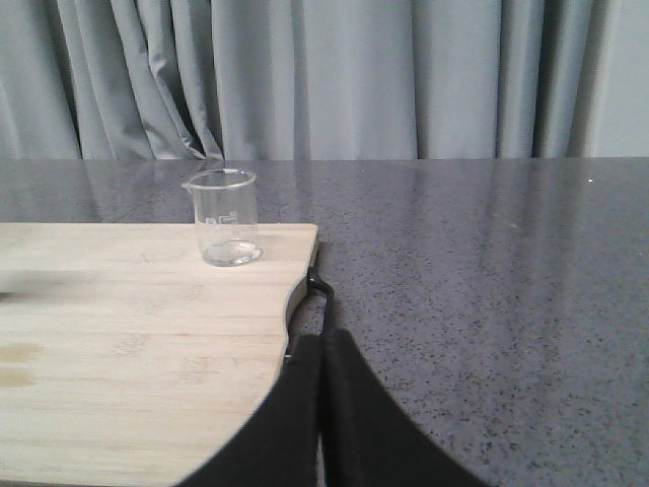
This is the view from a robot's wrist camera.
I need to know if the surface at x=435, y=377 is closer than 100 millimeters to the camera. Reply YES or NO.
NO
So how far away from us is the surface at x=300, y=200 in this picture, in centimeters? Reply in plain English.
The surface at x=300, y=200 lies at roughly 57 centimeters from the camera.
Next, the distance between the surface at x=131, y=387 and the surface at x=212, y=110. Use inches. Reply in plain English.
Measured point to point, the surface at x=131, y=387 and the surface at x=212, y=110 are 23 inches apart.
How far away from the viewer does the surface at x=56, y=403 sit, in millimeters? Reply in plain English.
From where the picture was taken, the surface at x=56, y=403 is about 228 millimeters away.
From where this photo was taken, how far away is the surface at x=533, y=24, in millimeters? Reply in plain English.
The distance from the camera to the surface at x=533, y=24 is 655 millimeters.
